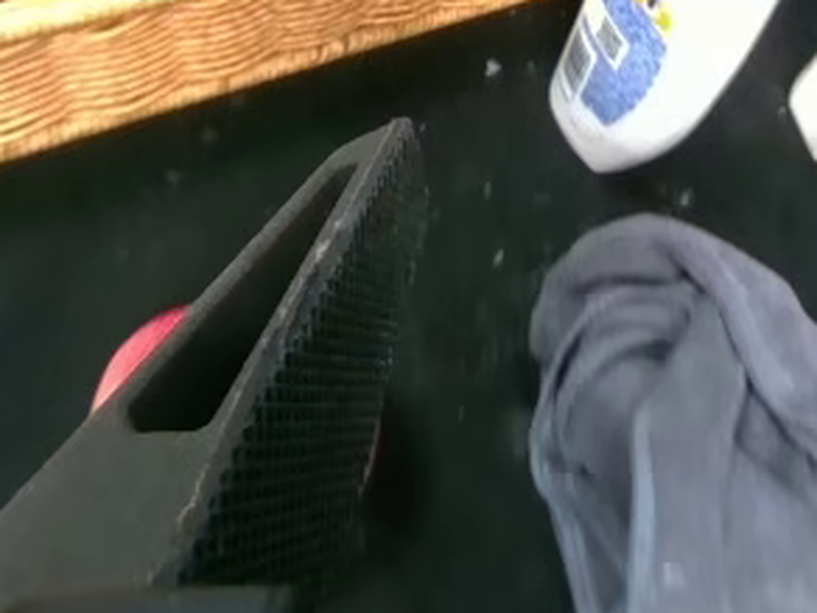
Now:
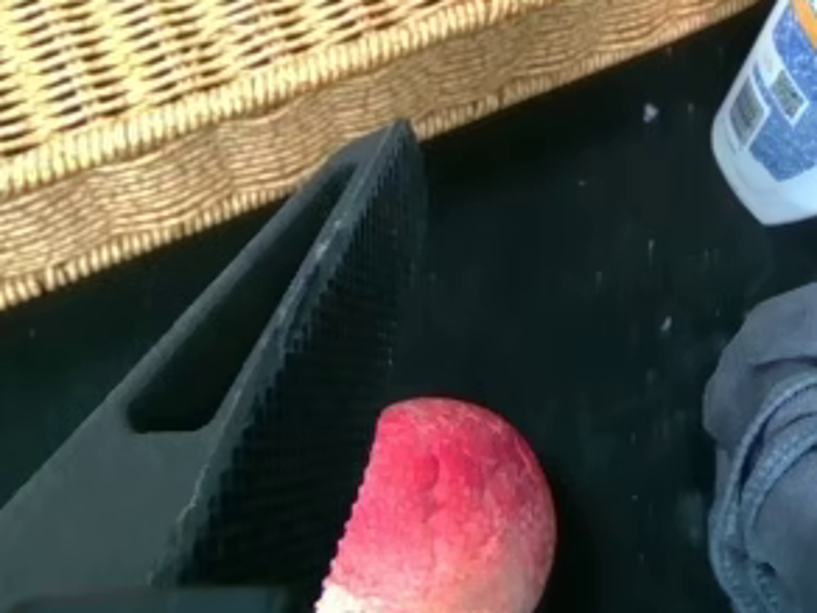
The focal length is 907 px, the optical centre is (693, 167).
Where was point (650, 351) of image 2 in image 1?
[482, 283]
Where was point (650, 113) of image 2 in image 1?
[492, 68]
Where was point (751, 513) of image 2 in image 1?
[563, 417]
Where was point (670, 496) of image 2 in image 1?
[496, 417]
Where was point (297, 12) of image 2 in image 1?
out of view
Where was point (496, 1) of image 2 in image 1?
out of view
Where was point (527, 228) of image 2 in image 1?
hidden
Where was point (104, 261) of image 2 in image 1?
out of view
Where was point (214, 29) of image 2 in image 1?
out of view
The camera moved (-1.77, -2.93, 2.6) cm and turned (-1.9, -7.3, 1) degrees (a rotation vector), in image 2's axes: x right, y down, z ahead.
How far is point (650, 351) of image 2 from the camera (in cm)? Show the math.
Same point in image 1: (482, 283)
Lens distortion: small
With the camera's turn undone = (482, 283) rotated by (1.9, 7.3, -1) degrees = (603, 253)
Parallax in y = 253 − 351 = -98 px
Pixels from centre = 253 − 167 = 86 px
Depth = (focal length × move down − pixels from centre × move ahead) / parallax = (907 × (-2.93) − 86 × 2.6) / (-98) = (-2657.51 − 223.6) / (-98) = -2881.11 / (-98) = 29.4 cm
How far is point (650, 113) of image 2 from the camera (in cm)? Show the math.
Same point in image 1: (492, 68)
Lens distortion: small
With the camera's turn undone = (492, 68) rotated by (1.9, 7.3, -1) degrees = (608, 42)
Parallax in y = 42 − 113 = -71 px
Pixels from centre = 42 − 167 = -125 px
Depth = (focal length × move down − pixels from centre × move ahead) / parallax = (907 × (-2.93) − (-125) × 2.6) / (-71) = (-2657.51 − (-325)) / (-71) = -2332.51 / (-71) = 32.9 cm
